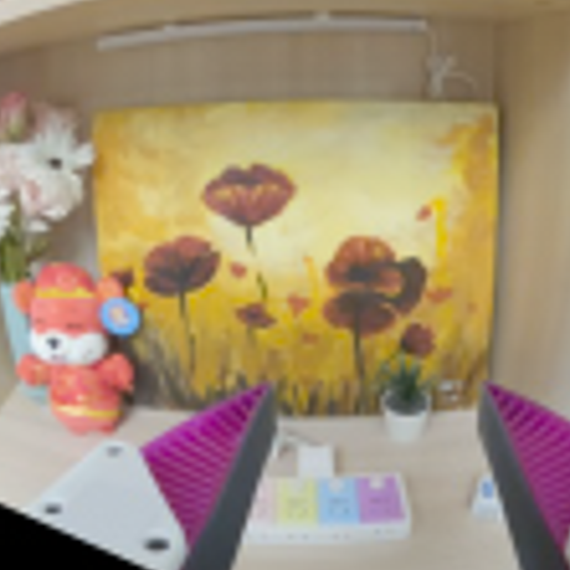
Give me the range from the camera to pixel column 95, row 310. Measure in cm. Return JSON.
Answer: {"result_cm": 53.0}
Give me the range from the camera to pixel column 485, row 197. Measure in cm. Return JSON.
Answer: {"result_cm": 47.7}
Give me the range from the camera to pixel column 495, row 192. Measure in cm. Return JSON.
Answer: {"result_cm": 47.5}
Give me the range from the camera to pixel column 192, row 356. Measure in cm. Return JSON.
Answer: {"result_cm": 57.3}
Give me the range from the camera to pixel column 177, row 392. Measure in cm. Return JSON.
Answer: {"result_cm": 59.3}
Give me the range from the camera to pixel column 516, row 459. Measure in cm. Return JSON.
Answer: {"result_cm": 10.2}
